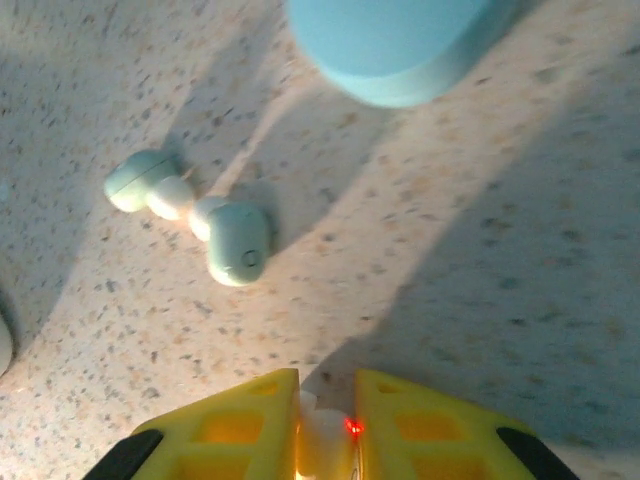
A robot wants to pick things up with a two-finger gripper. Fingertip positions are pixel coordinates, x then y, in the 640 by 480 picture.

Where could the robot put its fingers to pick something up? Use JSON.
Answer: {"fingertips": [[126, 224], [194, 148]]}

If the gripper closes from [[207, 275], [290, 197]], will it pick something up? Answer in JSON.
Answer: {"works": true}

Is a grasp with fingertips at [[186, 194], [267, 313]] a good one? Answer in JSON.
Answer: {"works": false, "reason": "blocked"}

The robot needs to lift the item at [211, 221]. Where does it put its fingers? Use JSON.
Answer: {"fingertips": [[197, 277], [294, 181]]}

